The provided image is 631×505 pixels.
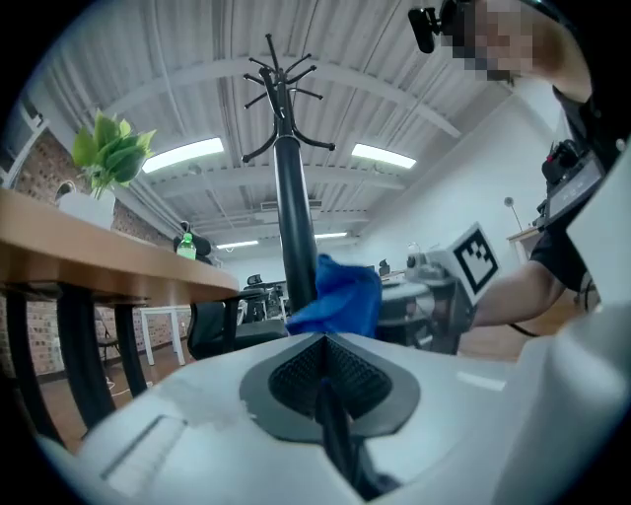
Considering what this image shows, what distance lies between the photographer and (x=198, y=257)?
0.87 m

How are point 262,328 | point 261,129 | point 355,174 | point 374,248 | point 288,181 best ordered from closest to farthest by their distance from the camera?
point 288,181 < point 262,328 < point 261,129 < point 355,174 < point 374,248

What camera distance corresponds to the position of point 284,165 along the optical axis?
0.22 metres

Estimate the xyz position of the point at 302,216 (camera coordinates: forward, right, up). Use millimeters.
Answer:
(198, -27, 56)

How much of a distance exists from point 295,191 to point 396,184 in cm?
381.5

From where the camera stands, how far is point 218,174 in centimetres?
209.5

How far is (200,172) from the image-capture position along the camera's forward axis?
1.53m

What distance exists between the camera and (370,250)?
506.8 centimetres

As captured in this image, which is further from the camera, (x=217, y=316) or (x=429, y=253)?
(x=217, y=316)

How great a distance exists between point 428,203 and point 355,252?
3.37 metres

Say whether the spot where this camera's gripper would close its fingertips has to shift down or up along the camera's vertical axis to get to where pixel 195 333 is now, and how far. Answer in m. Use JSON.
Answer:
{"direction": "down", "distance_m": 0.315}

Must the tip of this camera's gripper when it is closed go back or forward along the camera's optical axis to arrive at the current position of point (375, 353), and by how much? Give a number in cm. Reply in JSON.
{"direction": "back", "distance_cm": 3.8}

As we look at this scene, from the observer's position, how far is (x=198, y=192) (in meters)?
2.38

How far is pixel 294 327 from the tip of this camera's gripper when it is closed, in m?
0.04

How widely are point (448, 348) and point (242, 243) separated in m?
4.65

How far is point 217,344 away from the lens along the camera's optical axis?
0.57 m

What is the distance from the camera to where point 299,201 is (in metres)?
0.20

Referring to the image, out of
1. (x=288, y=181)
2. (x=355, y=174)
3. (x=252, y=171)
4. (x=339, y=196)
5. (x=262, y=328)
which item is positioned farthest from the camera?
(x=339, y=196)

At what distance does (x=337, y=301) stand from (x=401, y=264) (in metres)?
4.28

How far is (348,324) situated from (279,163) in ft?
0.84

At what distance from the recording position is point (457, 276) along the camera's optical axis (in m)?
0.11

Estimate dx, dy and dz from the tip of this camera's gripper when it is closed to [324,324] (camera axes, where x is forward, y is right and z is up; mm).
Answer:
(16, -5, -6)

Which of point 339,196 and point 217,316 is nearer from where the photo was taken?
point 217,316

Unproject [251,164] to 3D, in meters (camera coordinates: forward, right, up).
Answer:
(2.222, -1.236, 1.655)

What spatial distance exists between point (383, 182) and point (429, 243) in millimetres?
1724

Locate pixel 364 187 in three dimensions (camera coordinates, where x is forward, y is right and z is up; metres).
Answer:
(3.592, 1.112, 1.831)

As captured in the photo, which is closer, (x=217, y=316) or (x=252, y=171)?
(x=217, y=316)
